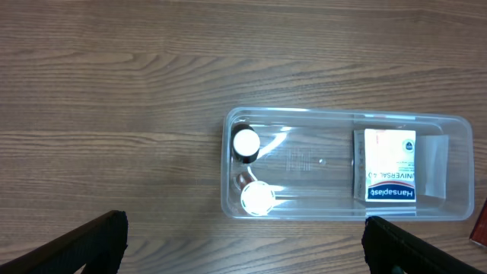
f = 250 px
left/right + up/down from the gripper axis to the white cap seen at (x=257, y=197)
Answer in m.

Right: 0.013 meters, then down: 0.087 meters.

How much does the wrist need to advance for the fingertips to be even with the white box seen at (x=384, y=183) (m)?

Roughly 0.219 meters.

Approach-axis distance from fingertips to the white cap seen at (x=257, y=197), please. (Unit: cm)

Roughly 12.1 centimeters.

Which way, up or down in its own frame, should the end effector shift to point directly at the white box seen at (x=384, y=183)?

Down.

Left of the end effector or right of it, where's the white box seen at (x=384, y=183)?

Right.

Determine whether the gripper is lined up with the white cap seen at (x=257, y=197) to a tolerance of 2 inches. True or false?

False.

